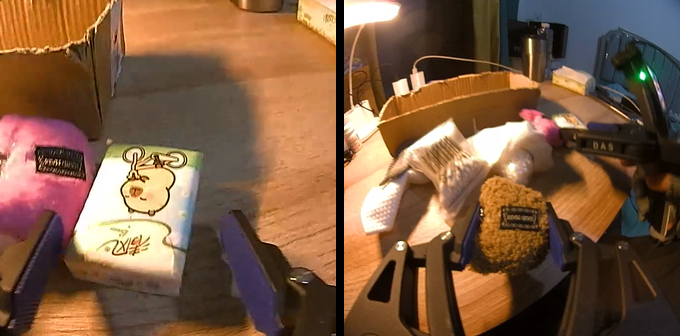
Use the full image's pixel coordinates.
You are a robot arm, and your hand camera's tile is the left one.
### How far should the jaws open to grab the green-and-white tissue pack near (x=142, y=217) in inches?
about 1.8 inches

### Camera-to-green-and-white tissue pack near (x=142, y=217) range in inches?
about 4.6 inches

